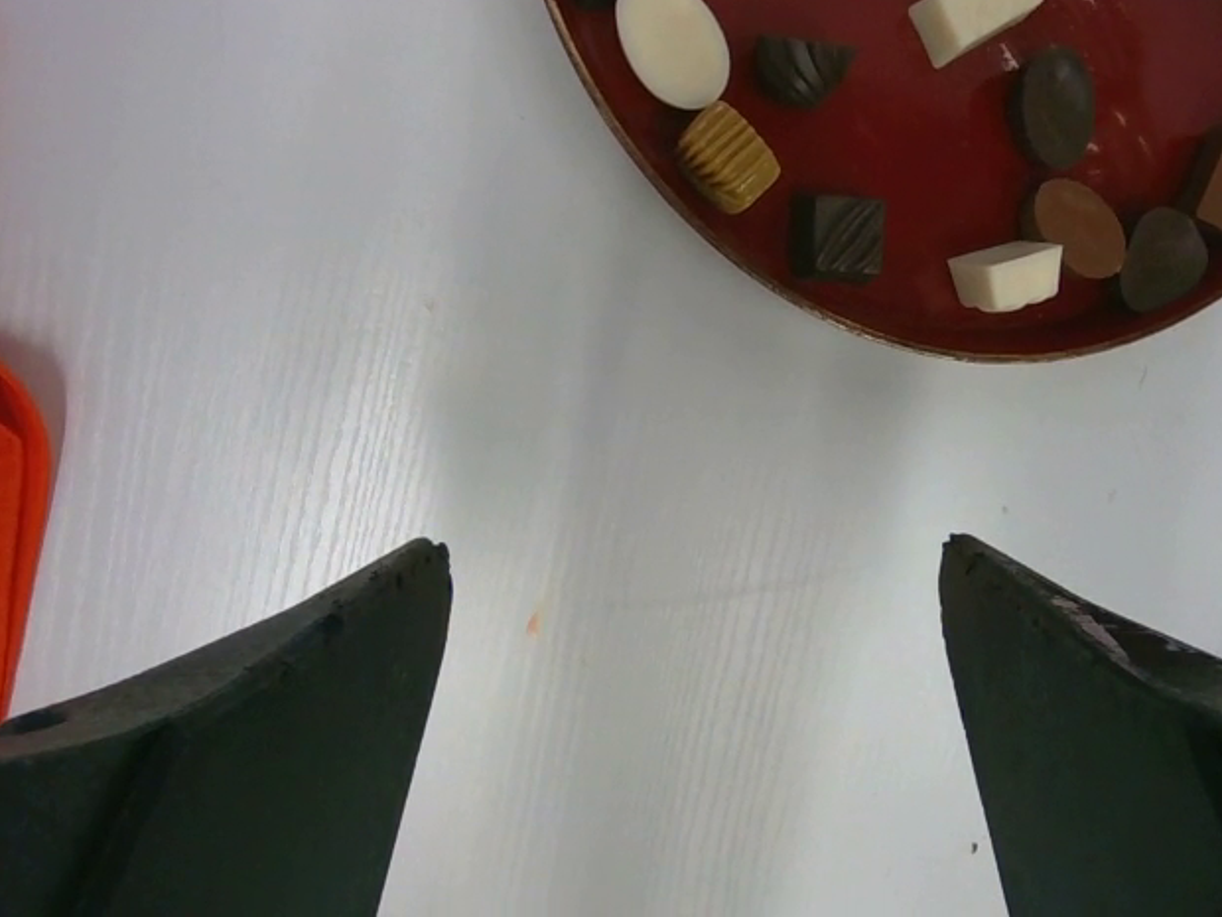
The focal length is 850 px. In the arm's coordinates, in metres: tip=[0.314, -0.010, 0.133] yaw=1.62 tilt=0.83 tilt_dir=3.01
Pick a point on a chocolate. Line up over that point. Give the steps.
Chocolate: pixel (803, 68)
Going straight down, the gripper lands at: (620, 477)
Gap right in the picture: about 0.051 m
Gap up in the picture: about 0.120 m
Picture right, in the arm's axes = (cos(yaw), sin(yaw)) = (cos(1.62), sin(1.62)) = (-0.049, 0.999)
Picture up, in the arm's axes = (-sin(yaw), cos(yaw)) = (-0.999, -0.049)
Move = gap right * picture right + gap up * picture up = 0.051 * (-0.049, 0.999) + 0.120 * (-0.999, -0.049) = (-0.122, 0.045) m
Target = tip + move = (0.314, -0.010) + (-0.122, 0.045) = (0.192, 0.035) m
Length of the move = sqrt((-0.122)^2 + 0.045^2) = 0.130 m
Lined up before the move (within 0.02 m)? 0.130 >= 0.02, so no
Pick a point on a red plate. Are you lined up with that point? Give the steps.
Red plate: pixel (1203, 44)
Going straight down, the gripper lands at: (620, 477)
Gap right in the picture: about 0.203 m
Gap up in the picture: about 0.147 m
Picture right, in the arm's axes = (cos(yaw), sin(yaw)) = (cos(1.62), sin(1.62)) = (-0.049, 0.999)
Picture up, in the arm's axes = (-sin(yaw), cos(yaw)) = (-0.999, -0.049)
Move = gap right * picture right + gap up * picture up = 0.203 * (-0.049, 0.999) + 0.147 * (-0.999, -0.049) = (-0.157, 0.196) m
Target = tip + move = (0.314, -0.010) + (-0.157, 0.196) = (0.157, 0.186) m
Length of the move = sqrt((-0.157)^2 + 0.196^2) = 0.251 m
Lined up (within 0.02 m)? 0.251 >= 0.02, so no
